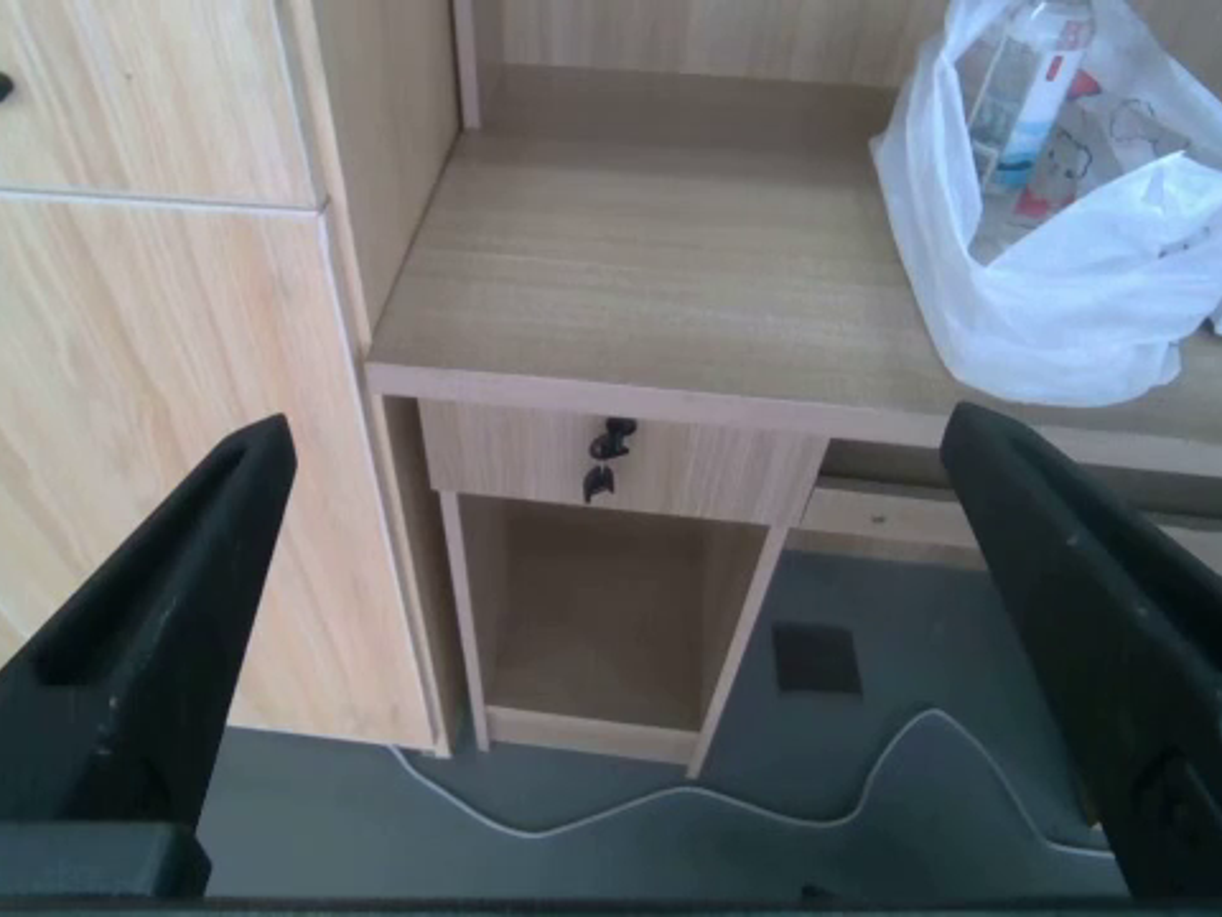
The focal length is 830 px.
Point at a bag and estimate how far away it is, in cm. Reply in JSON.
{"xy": [1070, 230], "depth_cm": 42.8}
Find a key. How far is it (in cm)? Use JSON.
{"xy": [599, 464], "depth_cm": 54.0}
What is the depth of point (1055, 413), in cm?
48.5
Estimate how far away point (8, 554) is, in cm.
67.6
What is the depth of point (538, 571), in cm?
96.7
